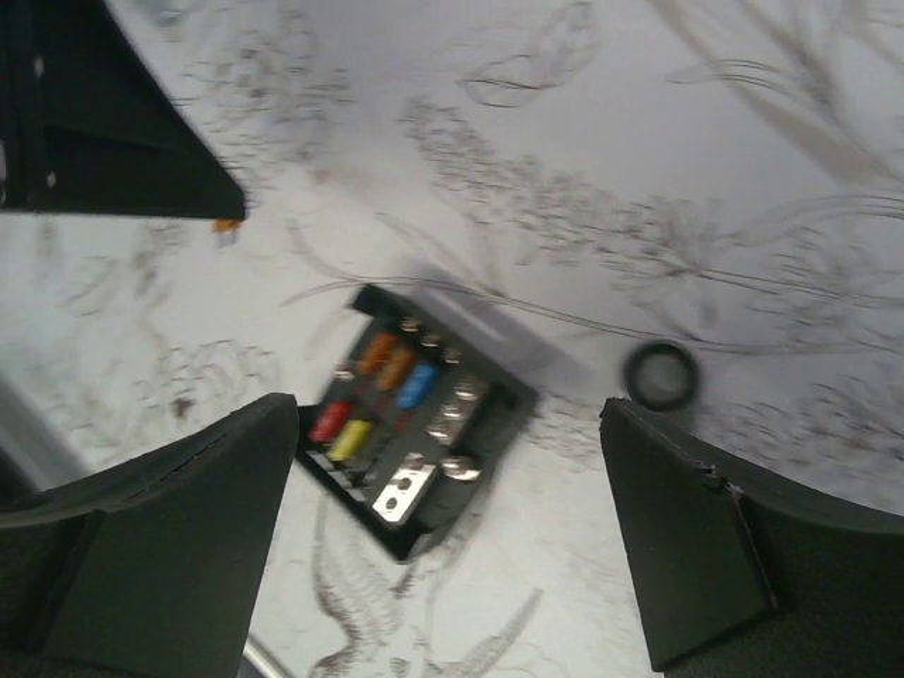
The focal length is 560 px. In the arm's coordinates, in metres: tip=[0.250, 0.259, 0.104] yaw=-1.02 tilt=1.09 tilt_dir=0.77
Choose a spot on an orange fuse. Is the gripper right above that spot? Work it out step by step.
Orange fuse: at (403, 359)
Going straight down, the gripper lands at: (531, 419)
Gap right in the picture ≈ -0.045 m
Gap up in the picture ≈ 0.024 m
Picture right, in the arm's axes = (cos(yaw), sin(yaw)) = (cos(-1.02), sin(-1.02)) = (0.523, -0.852)
Picture up, in the arm's axes = (-sin(yaw), cos(yaw)) = (0.852, 0.523)
Move = gap right · picture right + gap up · picture up = -0.045 · (0.523, -0.852) + 0.024 · (0.852, 0.523) = (-0.003, 0.051) m
New position = tip + move = (0.250, 0.259) + (-0.003, 0.051) = (0.247, 0.310) m
Length of the move = √((-0.003)² + 0.051²) = 0.051 m
Lined up (within 0.02 m)? 0.051 ≥ 0.02, so no
